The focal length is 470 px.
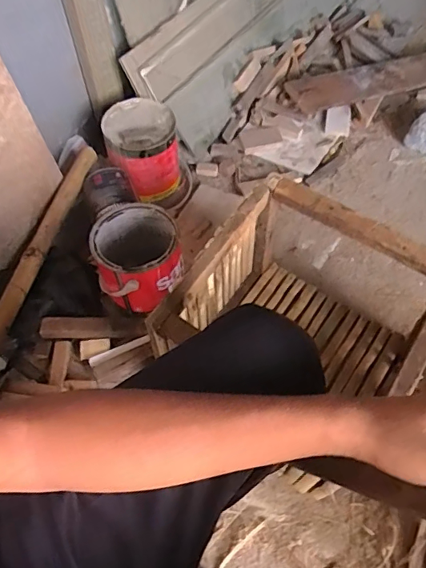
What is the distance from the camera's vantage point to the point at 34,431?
33.1 cm

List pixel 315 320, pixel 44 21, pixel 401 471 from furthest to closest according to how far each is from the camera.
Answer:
1. pixel 44 21
2. pixel 315 320
3. pixel 401 471

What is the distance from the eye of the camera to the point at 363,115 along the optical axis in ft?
3.957

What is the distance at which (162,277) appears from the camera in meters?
0.802

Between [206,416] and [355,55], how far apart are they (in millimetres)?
1281

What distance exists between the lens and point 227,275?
0.791 meters

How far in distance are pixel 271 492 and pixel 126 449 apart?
46.5cm

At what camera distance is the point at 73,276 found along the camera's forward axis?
916 millimetres

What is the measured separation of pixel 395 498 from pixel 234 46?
1.167 m

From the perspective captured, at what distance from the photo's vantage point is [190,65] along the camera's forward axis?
1156 millimetres

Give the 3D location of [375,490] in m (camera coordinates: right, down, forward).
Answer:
(0.125, 0.160, 0.353)

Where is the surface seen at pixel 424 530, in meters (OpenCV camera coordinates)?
(0.306, 0.357, 0.658)

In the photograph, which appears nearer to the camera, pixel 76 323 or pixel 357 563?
pixel 357 563

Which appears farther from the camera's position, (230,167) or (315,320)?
(230,167)

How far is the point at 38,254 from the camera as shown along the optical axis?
883mm

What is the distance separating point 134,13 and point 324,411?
3.355 feet

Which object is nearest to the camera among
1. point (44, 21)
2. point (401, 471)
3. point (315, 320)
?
point (401, 471)

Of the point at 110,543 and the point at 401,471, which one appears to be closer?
the point at 401,471

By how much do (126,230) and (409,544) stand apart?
0.695 metres

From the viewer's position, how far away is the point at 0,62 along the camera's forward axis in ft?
2.568

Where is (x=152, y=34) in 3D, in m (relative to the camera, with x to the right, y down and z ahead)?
(-0.134, -0.551, 1.081)

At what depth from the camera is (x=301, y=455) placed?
13.40 inches

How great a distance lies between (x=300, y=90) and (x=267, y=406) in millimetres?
1064
